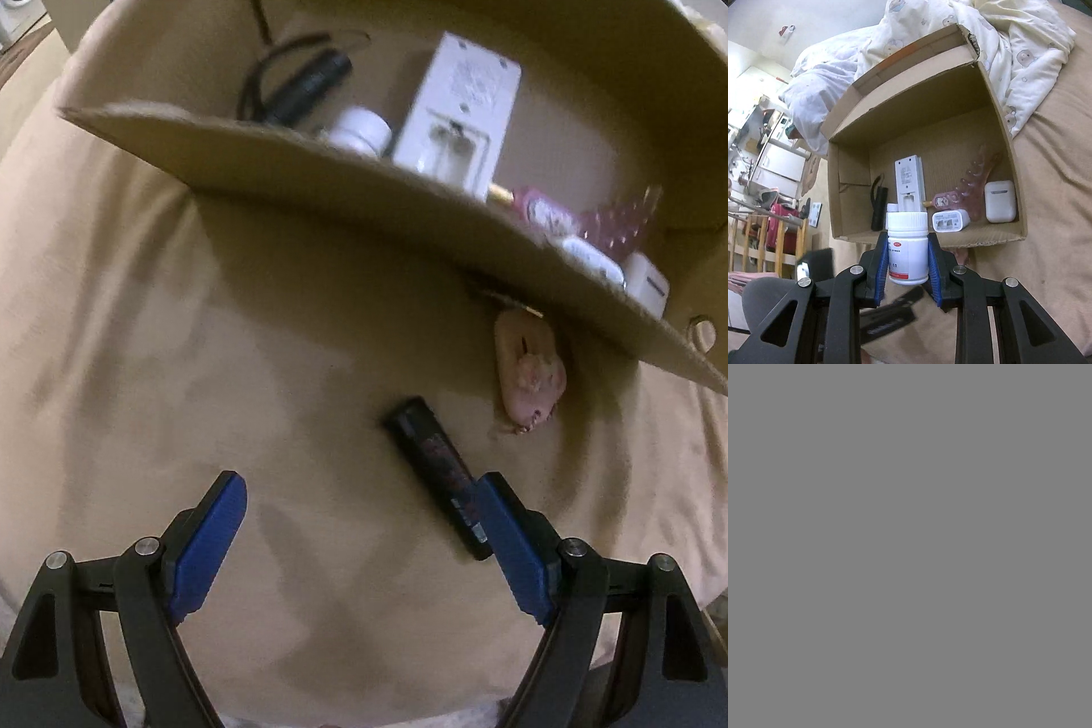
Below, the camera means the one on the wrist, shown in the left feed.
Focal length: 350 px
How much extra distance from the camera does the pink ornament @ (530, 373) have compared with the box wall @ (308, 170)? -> approx. 2.9 in
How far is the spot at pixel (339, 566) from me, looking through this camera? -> approx. 5.1 in
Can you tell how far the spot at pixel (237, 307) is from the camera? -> approx. 5.2 in
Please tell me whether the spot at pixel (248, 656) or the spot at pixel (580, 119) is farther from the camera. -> the spot at pixel (580, 119)
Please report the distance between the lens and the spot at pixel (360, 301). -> approx. 5.5 in
